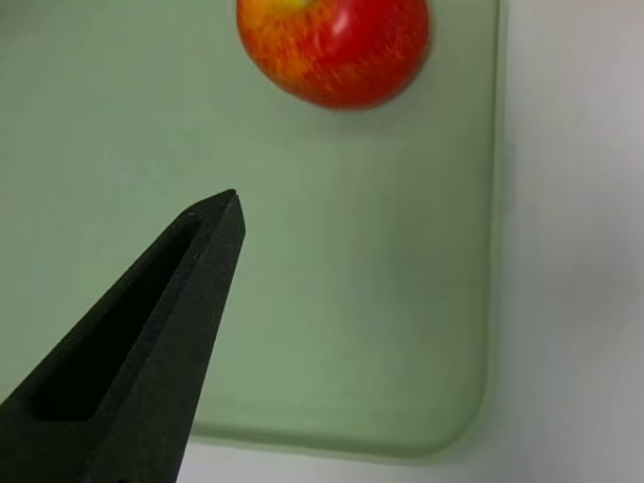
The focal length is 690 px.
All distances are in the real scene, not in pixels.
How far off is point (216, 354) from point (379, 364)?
8.7 cm

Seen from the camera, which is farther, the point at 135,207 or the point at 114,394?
the point at 135,207

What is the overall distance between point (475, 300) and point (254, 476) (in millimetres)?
132

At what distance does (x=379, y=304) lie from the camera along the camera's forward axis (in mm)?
312

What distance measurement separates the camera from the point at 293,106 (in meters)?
0.356

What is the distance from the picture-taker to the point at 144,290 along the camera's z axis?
99 millimetres

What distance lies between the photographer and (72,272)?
0.405 meters

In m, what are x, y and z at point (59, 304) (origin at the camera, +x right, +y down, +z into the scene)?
(-0.139, 0.034, 0.404)

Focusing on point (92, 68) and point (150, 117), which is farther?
point (92, 68)

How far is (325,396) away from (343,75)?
142 millimetres

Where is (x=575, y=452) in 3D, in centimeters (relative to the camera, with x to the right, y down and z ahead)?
(10.1, 8.4, 26.0)

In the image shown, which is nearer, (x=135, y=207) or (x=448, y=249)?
(x=448, y=249)

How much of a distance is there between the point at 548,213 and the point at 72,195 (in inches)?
10.60

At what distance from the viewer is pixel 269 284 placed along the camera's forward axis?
0.342 metres

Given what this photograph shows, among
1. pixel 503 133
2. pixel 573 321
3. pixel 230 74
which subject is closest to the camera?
pixel 573 321

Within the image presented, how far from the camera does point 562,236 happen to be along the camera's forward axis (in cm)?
27.9

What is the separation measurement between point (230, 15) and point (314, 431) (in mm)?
226

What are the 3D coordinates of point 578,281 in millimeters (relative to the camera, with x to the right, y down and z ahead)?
(106, 17, 272)

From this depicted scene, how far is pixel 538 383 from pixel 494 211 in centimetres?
7.6

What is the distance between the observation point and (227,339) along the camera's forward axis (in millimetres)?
348

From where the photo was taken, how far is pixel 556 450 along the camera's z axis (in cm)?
26.4

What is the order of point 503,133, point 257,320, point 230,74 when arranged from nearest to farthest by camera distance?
point 503,133 → point 257,320 → point 230,74

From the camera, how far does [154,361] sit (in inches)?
3.45
